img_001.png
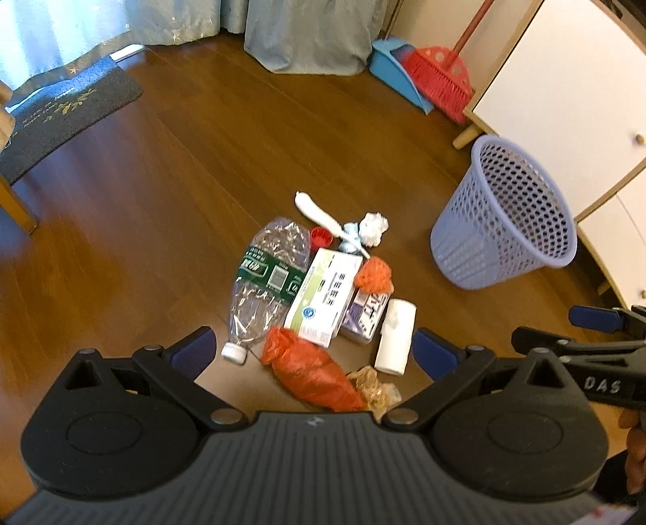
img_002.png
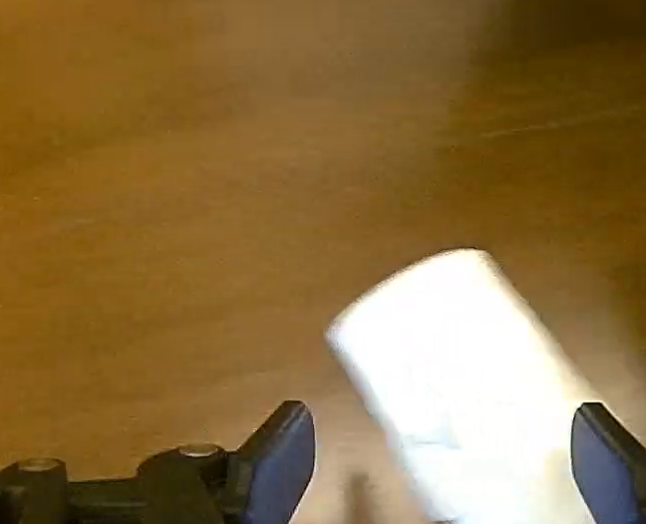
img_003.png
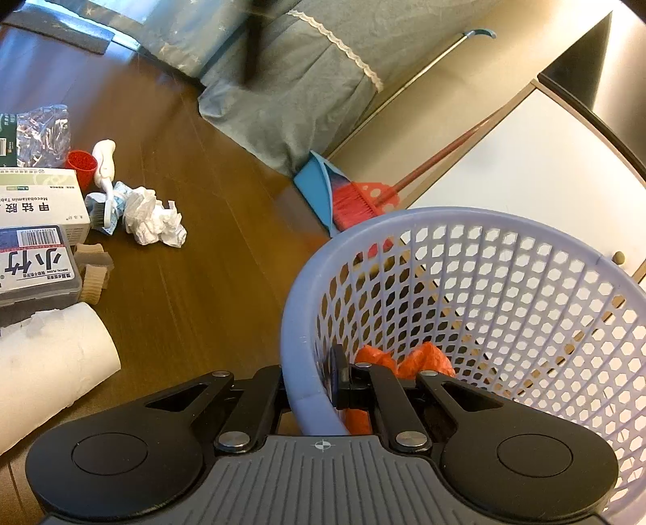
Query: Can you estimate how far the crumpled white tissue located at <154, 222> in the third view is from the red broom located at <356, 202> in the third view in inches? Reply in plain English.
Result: I get 24.3 in.
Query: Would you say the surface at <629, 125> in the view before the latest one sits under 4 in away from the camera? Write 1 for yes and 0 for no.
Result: 0
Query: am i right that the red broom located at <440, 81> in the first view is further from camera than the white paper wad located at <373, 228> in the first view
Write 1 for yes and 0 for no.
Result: 1
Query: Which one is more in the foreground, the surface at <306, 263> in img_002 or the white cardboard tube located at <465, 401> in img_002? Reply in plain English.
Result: The white cardboard tube located at <465, 401> in img_002 is the nearer one.
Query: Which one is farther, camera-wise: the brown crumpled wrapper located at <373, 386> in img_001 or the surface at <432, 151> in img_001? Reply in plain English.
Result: The surface at <432, 151> in img_001 is further away.
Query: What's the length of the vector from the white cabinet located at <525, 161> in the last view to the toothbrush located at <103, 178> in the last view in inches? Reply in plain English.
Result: Estimated: 23.0 in.
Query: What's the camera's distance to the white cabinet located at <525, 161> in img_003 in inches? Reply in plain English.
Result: Roughly 15.7 in from the viewpoint.
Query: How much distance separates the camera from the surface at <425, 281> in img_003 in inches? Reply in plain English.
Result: The depth is 8.5 in.
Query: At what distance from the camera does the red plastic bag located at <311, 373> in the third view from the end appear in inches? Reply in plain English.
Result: Estimated at 14.0 in.
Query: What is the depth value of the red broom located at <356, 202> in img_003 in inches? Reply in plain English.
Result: It's about 30.5 in away.
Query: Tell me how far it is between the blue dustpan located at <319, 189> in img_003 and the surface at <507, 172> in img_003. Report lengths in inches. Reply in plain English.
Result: The distance is about 17.5 in.
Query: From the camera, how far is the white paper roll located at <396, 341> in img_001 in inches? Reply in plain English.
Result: Around 16.2 in.
